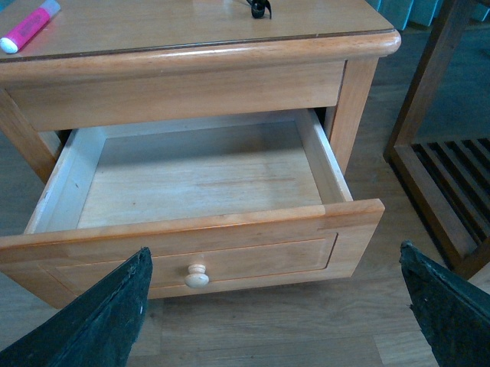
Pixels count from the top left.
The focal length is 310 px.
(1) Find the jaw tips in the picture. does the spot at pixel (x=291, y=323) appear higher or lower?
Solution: Lower.
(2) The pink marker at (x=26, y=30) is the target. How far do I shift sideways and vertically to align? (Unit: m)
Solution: 0.246 m left, 0.054 m up.
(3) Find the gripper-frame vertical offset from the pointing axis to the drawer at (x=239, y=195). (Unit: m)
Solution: 0.164 m down.
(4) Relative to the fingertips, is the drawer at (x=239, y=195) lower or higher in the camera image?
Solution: Higher.
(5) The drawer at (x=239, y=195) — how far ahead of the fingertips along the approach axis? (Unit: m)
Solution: 0.305 m.
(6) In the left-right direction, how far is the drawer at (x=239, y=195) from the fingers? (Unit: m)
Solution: 0.019 m left.
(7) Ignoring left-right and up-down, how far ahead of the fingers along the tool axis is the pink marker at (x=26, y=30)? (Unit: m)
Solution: 0.291 m.
